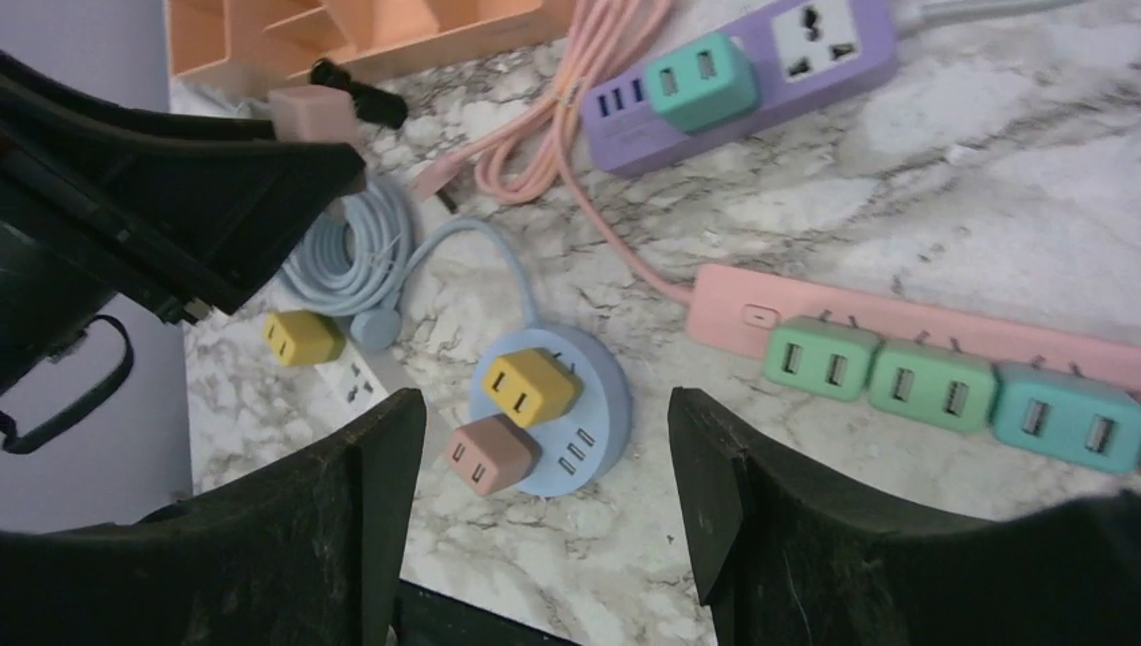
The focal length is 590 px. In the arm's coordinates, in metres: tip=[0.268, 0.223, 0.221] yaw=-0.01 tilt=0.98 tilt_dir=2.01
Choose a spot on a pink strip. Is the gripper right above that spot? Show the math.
Pink strip: pixel (747, 299)
Going straight down, the gripper lands at: (746, 353)
Error right in the picture: about 0.001 m
Error up in the picture: about 0.028 m
Picture right, in the arm's axes = (cos(yaw), sin(yaw)) = (cos(-0.01), sin(-0.01)) = (1.000, -0.010)
Picture up, in the arm's axes = (-sin(yaw), cos(yaw)) = (0.010, 1.000)
Move = error right * picture right + error up * picture up = 0.001 * (1.000, -0.010) + 0.028 * (0.010, 1.000) = (0.001, 0.028) m
Target = tip + move = (0.268, 0.223) + (0.001, 0.028) = (0.269, 0.251) m
Length of the move = sqrt(0.001^2 + 0.028^2) = 0.028 m
Lined up (within 0.02 m)? 0.028 >= 0.02, so no
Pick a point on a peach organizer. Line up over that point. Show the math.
Peach organizer: pixel (248, 43)
Going straight down, the gripper lands at: (746, 353)
Error right in the picture: about -0.347 m
Error up in the picture: about 0.221 m
Picture right, in the arm's axes = (cos(yaw), sin(yaw)) = (cos(-0.01), sin(-0.01)) = (1.000, -0.010)
Picture up, in the arm's axes = (-sin(yaw), cos(yaw)) = (0.010, 1.000)
Move = error right * picture right + error up * picture up = -0.347 * (1.000, -0.010) + 0.221 * (0.010, 1.000) = (-0.345, 0.224) m
Target = tip + move = (0.268, 0.223) + (-0.345, 0.224) = (-0.077, 0.447) m
Length of the move = sqrt((-0.345)^2 + 0.224^2) = 0.411 m
Lined up before moving (within 0.02 m)? 0.411 >= 0.02, so no
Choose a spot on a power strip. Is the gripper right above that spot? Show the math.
Power strip: pixel (818, 46)
Going straight down, the gripper lands at: (746, 353)
Error right in the picture: about 0.036 m
Error up in the picture: about 0.145 m
Picture right, in the arm's axes = (cos(yaw), sin(yaw)) = (cos(-0.01), sin(-0.01)) = (1.000, -0.010)
Picture up, in the arm's axes = (-sin(yaw), cos(yaw)) = (0.010, 1.000)
Move = error right * picture right + error up * picture up = 0.036 * (1.000, -0.010) + 0.145 * (0.010, 1.000) = (0.037, 0.145) m
Target = tip + move = (0.268, 0.223) + (0.037, 0.145) = (0.305, 0.368) m
Length of the move = sqrt(0.037^2 + 0.145^2) = 0.150 m
Lined up (within 0.02 m)? 0.150 >= 0.02, so no
